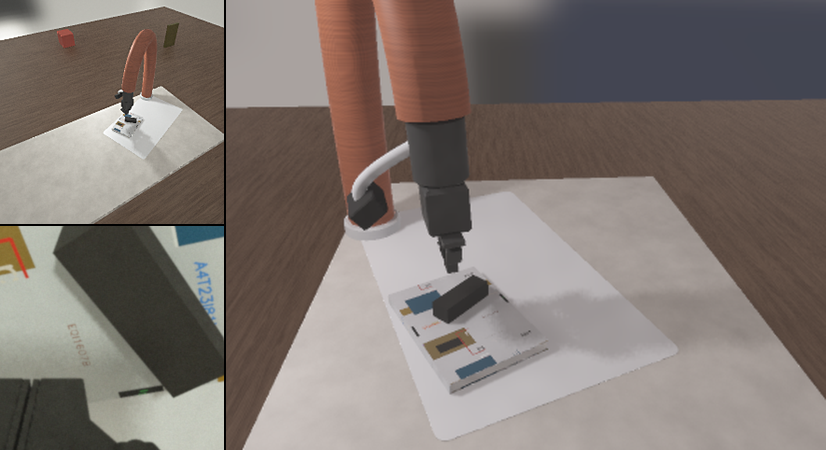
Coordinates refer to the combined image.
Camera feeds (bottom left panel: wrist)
[request] Distance from camera: which is greater, the block at x=143, y=293 or the book at x=49, y=326?
[reply] The book
[request] Estimate the distance between the camera and the surface at x=203, y=379. (in cm)
[reply] 16.8 centimeters
[request] Between the surface at x=120, y=332 and the book at x=49, y=326, how far is it (cm)?
[reply] 3.9 centimeters
[request] Depth estimate for the surface at x=192, y=307, please. (in cm)
[reply] 15.6 centimeters
